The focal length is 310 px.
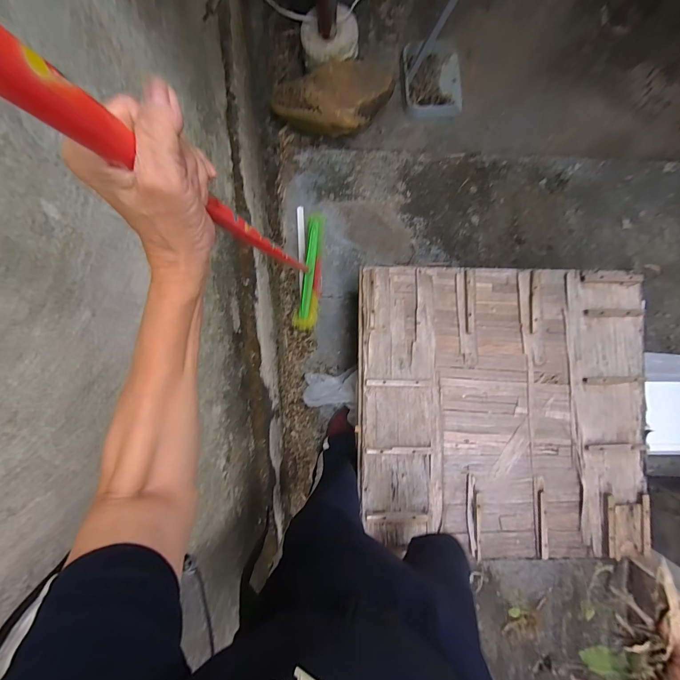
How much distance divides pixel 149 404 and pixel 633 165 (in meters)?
1.887

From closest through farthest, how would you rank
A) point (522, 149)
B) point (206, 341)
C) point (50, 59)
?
point (50, 59) → point (206, 341) → point (522, 149)

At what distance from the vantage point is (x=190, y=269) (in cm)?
21.6

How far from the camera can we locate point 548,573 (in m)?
1.160

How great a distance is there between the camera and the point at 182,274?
214 mm

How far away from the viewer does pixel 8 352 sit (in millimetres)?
223

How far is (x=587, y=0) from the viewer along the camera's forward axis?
1382mm

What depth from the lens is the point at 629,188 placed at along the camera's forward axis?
1.274 m

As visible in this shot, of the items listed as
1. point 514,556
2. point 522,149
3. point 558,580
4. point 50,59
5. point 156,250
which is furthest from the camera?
point 522,149

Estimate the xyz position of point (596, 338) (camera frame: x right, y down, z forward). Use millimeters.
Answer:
(784, -5, 961)

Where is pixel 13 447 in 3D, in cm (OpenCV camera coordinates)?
(-22.9, 7.5, 22.1)

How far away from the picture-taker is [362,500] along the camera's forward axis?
0.902 meters

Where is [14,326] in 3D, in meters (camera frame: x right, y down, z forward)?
(-0.236, -0.010, 0.228)

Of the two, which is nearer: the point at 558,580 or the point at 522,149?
the point at 558,580

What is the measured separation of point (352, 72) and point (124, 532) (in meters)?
1.347

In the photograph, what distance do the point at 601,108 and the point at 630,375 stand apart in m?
1.251

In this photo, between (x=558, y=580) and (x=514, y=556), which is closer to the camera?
(x=514, y=556)

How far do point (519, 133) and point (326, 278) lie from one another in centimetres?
99.8

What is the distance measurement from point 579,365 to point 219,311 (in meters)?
1.019

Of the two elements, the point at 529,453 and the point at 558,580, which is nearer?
the point at 529,453

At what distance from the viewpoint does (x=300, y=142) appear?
1.237 m

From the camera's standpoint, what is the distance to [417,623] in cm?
30.4

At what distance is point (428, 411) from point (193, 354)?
782 millimetres
